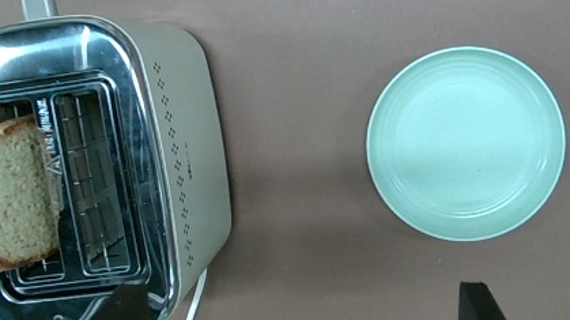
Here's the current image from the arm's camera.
between the bread @ 3,210 and the pale mint-green plate @ 465,128, the smaller one irl is the bread.
Along the image's vertical axis, the bread @ 3,210 is displaced from the pale mint-green plate @ 465,128 in this direction: down.
Toward the pale mint-green plate @ 465,128, the toaster @ 119,94 needs a camera-frame move of 29.1 centimeters to the right, 3.5 centimeters down and 16.4 centimeters forward.
Horizontal move in the image needed to bring the pale mint-green plate @ 465,128 to the bread @ 3,210: left.
the depth move for the pale mint-green plate @ 465,128 to reach the bread @ 3,210, relative to the camera, is closer
